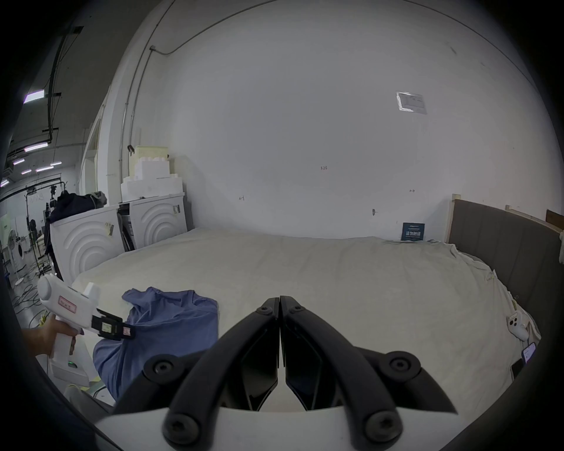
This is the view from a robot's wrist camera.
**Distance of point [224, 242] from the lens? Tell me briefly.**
The range from the camera to point [224, 242] is 1.002 metres.

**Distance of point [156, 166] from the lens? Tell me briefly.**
The range from the camera to point [156, 166] is 1.099 metres.

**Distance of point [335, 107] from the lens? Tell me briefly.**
The range from the camera to point [335, 107] is 0.901 metres.

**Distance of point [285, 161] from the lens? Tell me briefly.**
The range from the camera to point [285, 161] is 1.115 metres.

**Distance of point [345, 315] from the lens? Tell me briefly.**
The range from the camera to point [345, 315] is 0.396 metres.

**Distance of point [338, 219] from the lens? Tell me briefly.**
The range from the camera to point [338, 219] is 1.084 metres.

